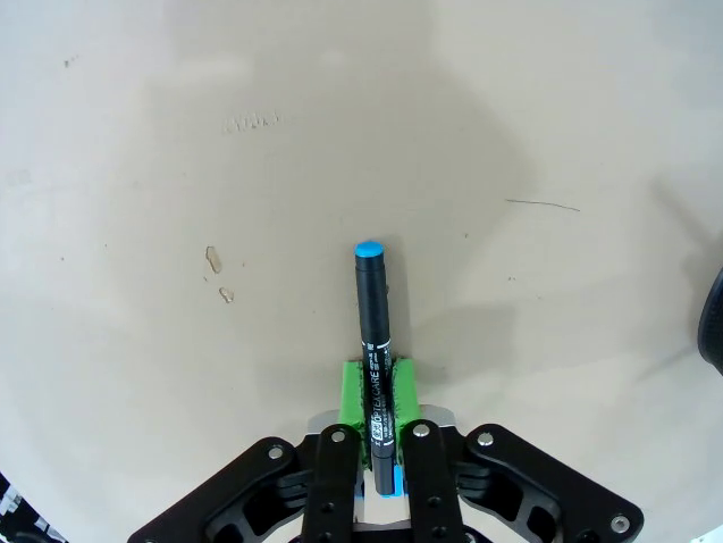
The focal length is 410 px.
Which of these two is further from the camera: the spot at pixel [93, 257], the spot at pixel [568, 152]? Tell me briefly. Looks like the spot at pixel [93, 257].
Is the spot at pixel [341, 194] less than 60 mm out from the lens? No
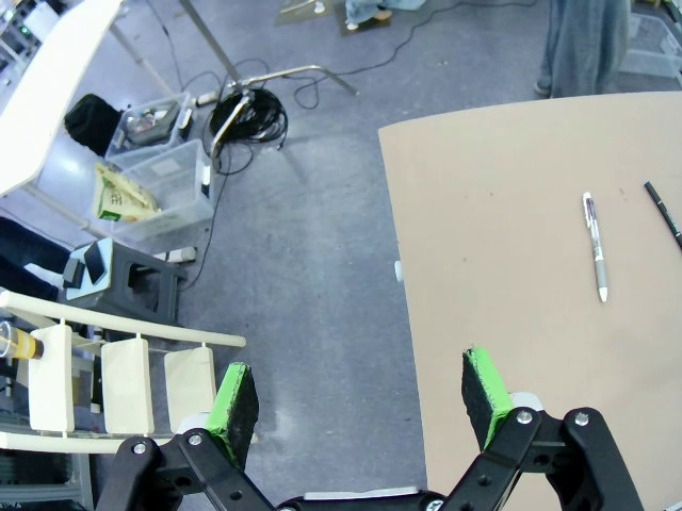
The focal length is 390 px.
Which of these two is further from the camera: the spot at pixel [53, 184], the spot at pixel [423, 165]? Tell me briefly. Looks like the spot at pixel [53, 184].
Is the spot at pixel [53, 365] less than 300 mm out from the lens? No
